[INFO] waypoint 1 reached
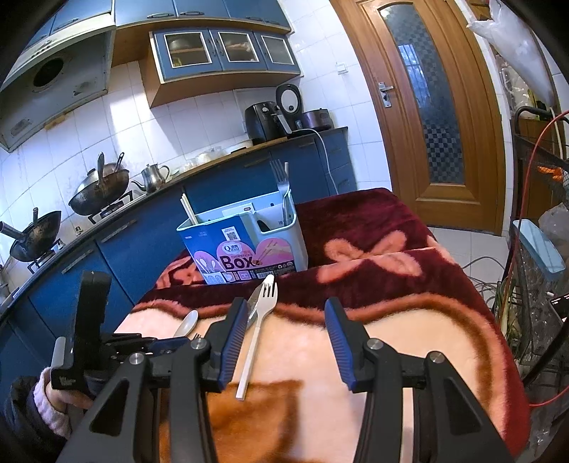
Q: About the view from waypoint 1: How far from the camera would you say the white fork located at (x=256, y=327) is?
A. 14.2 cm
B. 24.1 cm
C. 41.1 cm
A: B
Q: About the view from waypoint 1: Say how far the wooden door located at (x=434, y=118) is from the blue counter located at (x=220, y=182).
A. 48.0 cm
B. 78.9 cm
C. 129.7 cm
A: C
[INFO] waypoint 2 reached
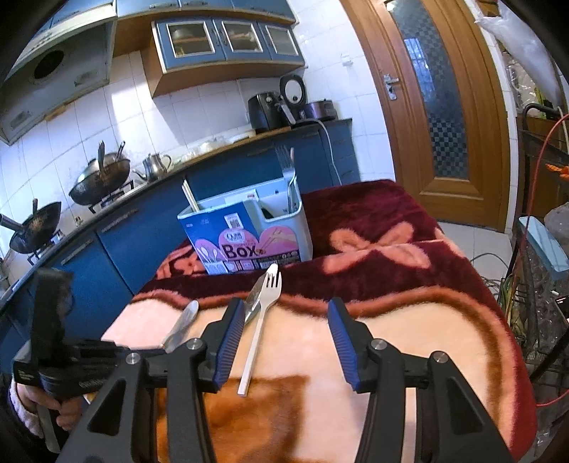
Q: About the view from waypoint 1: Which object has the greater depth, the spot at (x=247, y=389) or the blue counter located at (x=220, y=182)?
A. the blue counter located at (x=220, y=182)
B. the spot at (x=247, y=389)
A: A
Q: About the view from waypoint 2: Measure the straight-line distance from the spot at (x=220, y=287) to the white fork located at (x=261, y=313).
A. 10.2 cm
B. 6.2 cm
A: A
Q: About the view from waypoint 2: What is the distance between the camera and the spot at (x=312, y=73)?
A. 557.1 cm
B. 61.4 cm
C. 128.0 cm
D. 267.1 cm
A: C
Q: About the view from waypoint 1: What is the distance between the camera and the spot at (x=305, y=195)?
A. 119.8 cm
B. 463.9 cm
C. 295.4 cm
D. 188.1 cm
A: A
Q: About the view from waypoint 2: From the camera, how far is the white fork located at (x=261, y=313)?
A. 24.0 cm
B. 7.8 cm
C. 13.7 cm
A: A
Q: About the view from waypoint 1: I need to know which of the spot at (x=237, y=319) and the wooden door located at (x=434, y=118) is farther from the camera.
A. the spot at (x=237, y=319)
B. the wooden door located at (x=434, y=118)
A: B
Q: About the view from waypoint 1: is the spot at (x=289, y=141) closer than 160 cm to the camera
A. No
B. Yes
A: B
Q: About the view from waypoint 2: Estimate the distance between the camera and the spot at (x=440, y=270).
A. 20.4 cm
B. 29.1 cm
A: A
